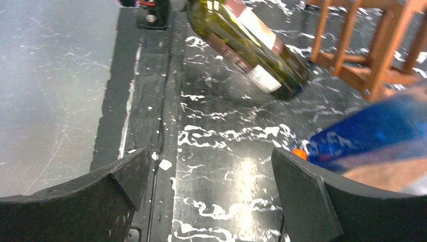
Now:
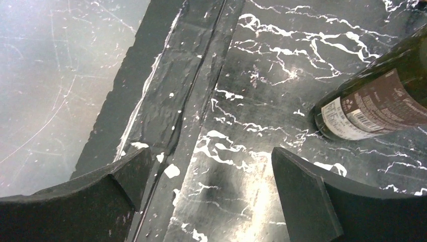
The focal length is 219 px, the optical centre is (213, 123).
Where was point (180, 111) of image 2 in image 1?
[159, 118]
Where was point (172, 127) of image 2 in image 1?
[157, 131]
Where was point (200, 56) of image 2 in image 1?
[164, 74]
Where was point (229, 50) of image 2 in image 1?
[185, 65]
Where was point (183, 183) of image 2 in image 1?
[176, 169]
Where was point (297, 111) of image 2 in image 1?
[245, 96]
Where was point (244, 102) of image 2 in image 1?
[205, 99]
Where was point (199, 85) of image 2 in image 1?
[169, 96]
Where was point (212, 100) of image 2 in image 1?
[182, 104]
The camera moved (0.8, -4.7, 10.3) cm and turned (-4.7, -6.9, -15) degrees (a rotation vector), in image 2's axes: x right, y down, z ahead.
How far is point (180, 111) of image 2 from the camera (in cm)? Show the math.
In image 1: (159, 118)
Lens distortion: small
With the camera's turn undone = (159, 118) rotated by (4.7, 6.9, 15) degrees = (191, 90)
Parallax in y = 90 − 111 = -21 px
Pixels from centre = 90 − 123 = -33 px
Depth = (focal length × move down − pixels from centre × move ahead) / parallax = (219 × (-4.7) − (-33) × 10.3) / (-21) = (-1029.3 − (-339.9)) / (-21) = -689.4 / (-21) = 32.8 cm
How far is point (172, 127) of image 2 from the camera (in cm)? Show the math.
In image 1: (157, 131)
Lens distortion: small
With the camera's turn undone = (157, 131) rotated by (4.7, 6.9, 15) degrees = (186, 102)
Parallax in y = 102 − 127 = -25 px
Pixels from centre = 102 − 123 = -21 px
Depth = (focal length × move down − pixels from centre × move ahead) / parallax = (219 × (-4.7) − (-21) × 10.3) / (-25) = (-1029.3 − (-216.3)) / (-25) = -813 / (-25) = 32.5 cm
